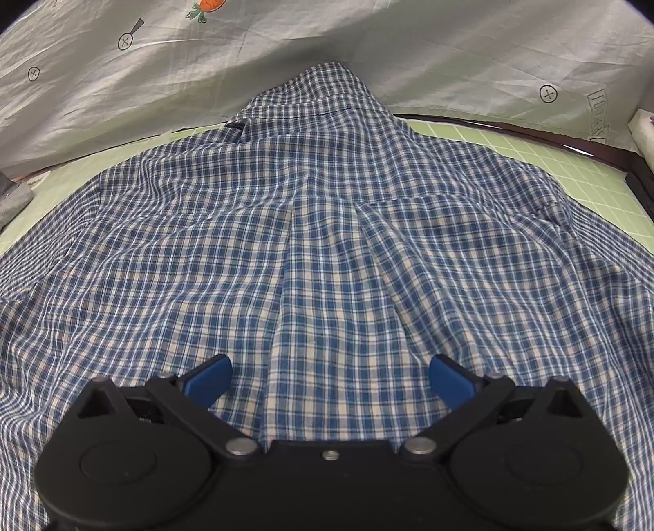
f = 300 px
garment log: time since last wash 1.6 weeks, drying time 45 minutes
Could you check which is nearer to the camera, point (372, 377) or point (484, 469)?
point (484, 469)
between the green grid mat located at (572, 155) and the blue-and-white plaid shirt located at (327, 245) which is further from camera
the green grid mat
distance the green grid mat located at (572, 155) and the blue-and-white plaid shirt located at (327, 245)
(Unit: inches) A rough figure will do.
17 in
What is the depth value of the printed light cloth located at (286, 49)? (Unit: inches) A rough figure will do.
11 in
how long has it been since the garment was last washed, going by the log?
it was last washed 1.6 weeks ago.
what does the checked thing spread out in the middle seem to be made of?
it looks like a soft woven fabric, maybe cotton.
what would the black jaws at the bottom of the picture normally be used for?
they're used for gripping and picking things up.
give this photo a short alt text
robot gripper over a plaid shirt
